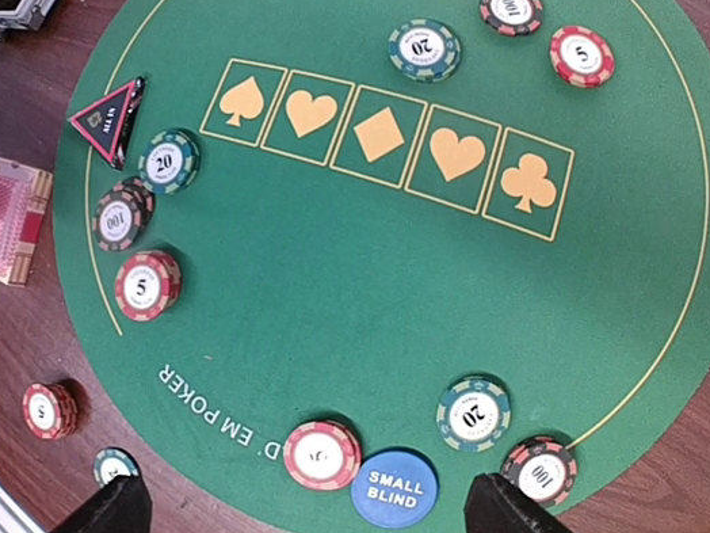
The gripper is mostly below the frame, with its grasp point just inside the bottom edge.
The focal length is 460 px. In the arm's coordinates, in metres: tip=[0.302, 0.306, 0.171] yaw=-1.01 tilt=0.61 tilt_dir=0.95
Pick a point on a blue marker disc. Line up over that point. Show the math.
Blue marker disc: pixel (394, 488)
Where the gripper would land: (382, 400)
Gap right in the image ≈ 0.007 m
Gap up in the image ≈ -0.051 m
Image right, in the arm's axes = (cos(yaw), sin(yaw)) = (cos(-1.01), sin(-1.01)) = (0.532, -0.847)
Image up, in the arm's axes = (-sin(yaw), cos(yaw)) = (0.847, 0.532)
Move = gap right × image right + gap up × image up = 0.007 × (0.532, -0.847) + (-0.051) × (0.847, 0.532) = (-0.039, -0.033) m
New position = tip + move = (0.302, 0.306) + (-0.039, -0.033) = (0.263, 0.273) m
Length of the move = √((-0.039)² + (-0.033)²) = 0.051 m
Lined up before moving (within 0.02 m)? 0.051 ≥ 0.02, so no
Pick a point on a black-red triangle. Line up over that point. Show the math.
Black-red triangle: pixel (102, 122)
Where the gripper would land: (382, 400)
Gap right in the image ≈ -0.183 m
Gap up in the image ≈ 0.184 m
Image right, in the arm's axes = (cos(yaw), sin(yaw)) = (cos(-1.01), sin(-1.01)) = (0.532, -0.847)
Image up, in the arm's axes = (-sin(yaw), cos(yaw)) = (0.847, 0.532)
Move = gap right × image right + gap up × image up = -0.183 × (0.532, -0.847) + 0.184 × (0.847, 0.532) = (0.058, 0.253) m
New position = tip + move = (0.302, 0.306) + (0.058, 0.253) = (0.360, 0.559) m
Length of the move = √(0.058² + 0.253²) = 0.260 m
Lined up before moving (within 0.02 m)? 0.260 ≥ 0.02, so no
